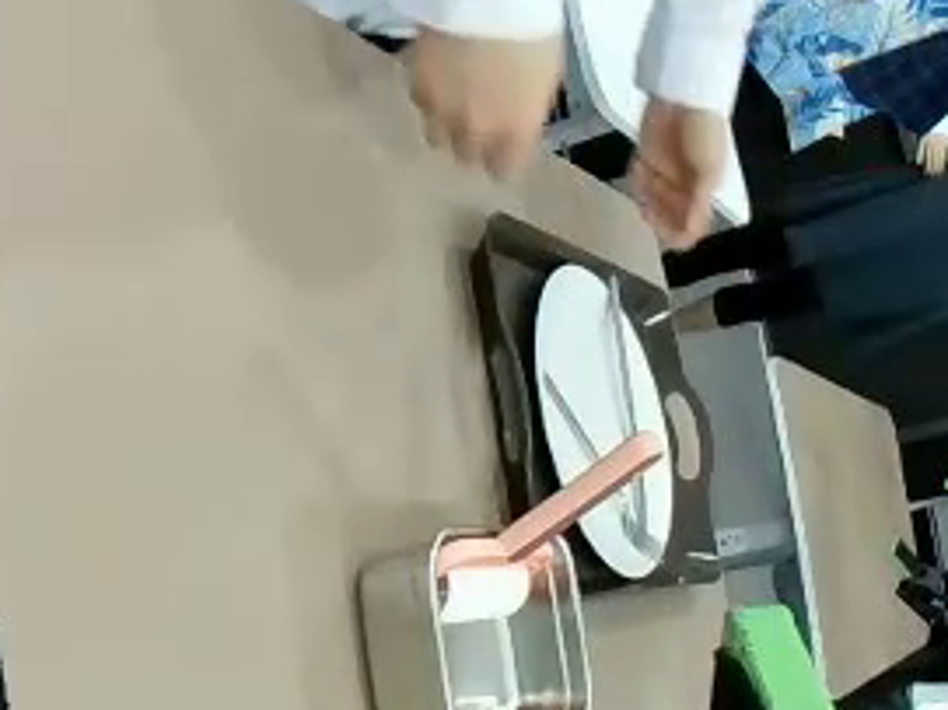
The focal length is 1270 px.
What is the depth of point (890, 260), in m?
2.977
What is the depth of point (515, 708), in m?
0.777
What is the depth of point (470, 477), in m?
0.827
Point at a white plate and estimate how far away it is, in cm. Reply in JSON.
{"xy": [575, 330], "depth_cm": 100.4}
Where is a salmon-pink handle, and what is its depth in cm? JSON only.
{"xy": [645, 449], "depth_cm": 67.6}
